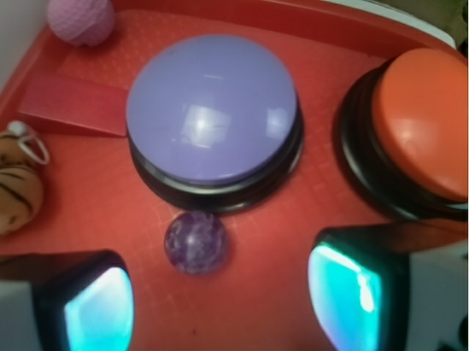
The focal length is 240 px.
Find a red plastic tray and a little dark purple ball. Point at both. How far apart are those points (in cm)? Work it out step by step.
Red plastic tray: at (253, 305), depth ~ 10.7 cm
Little dark purple ball: at (196, 238), depth ~ 9.1 cm
Difference in the image plane ~ 4.2 cm
Depth difference = 10.7 - 9.1 = 1.6 cm
Distance = sqrt(difference in the image plane**2 + depth difference**2) = sqrt(4.2**2 + 1.6**2) = 4.5 cm
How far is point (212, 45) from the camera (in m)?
0.105
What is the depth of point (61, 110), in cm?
12.8
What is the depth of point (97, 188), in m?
0.128
